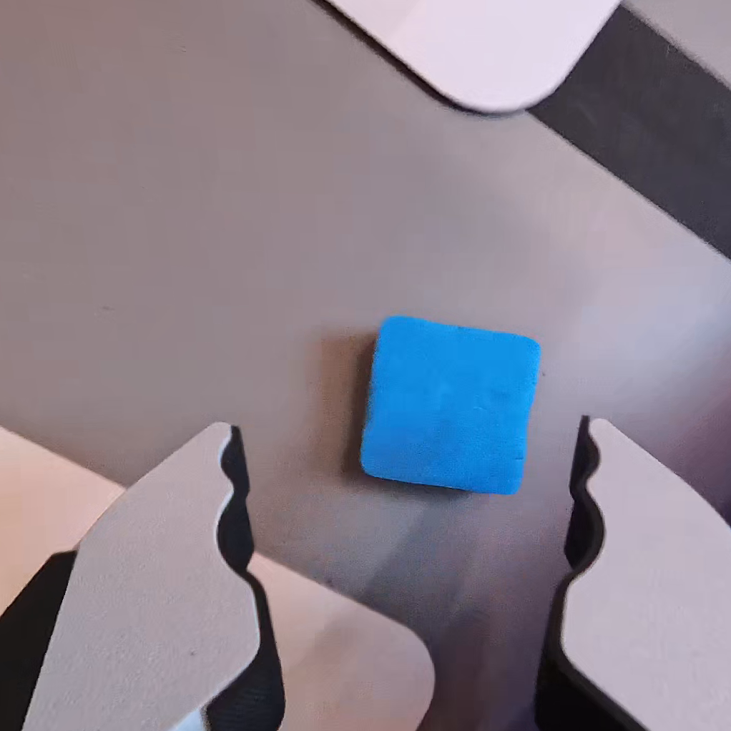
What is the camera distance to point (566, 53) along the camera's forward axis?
0.658 ft

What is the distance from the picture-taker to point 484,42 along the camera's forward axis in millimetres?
201

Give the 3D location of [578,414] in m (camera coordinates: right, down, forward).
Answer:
(0.074, 0.018, 0.193)

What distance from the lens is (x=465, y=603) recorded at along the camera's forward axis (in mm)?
186

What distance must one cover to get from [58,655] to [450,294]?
15.5 cm

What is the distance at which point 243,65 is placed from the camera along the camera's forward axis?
203 mm

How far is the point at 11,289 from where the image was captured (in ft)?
0.644

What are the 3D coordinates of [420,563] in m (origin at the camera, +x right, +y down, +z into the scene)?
(0.020, 0.069, 0.188)

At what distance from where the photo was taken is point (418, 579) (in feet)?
0.614

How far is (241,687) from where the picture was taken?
2.55 inches

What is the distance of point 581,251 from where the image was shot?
19.9 centimetres

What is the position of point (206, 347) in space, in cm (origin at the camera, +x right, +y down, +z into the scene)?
(-5.0, -0.3, 19.5)

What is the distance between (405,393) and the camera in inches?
6.82
